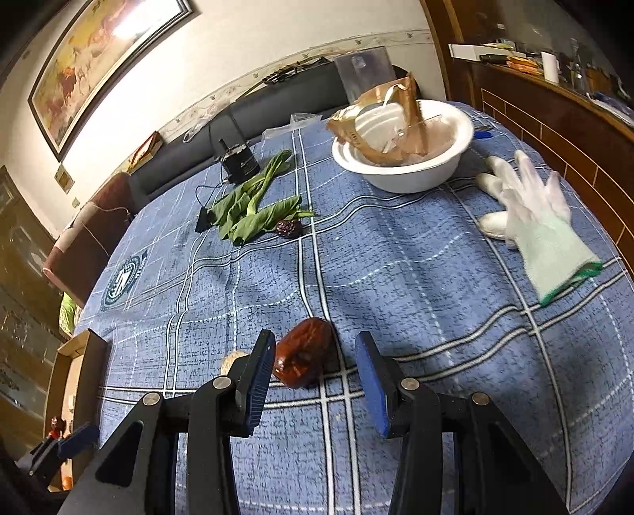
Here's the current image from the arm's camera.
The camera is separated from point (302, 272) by 20.6 centimeters.
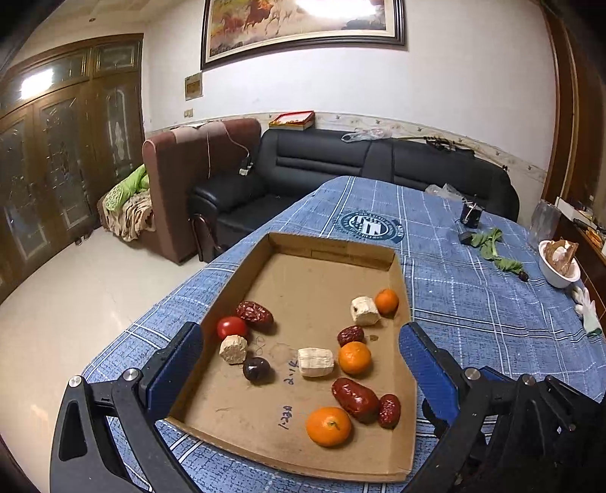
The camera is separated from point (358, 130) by 140.1 centimeters.
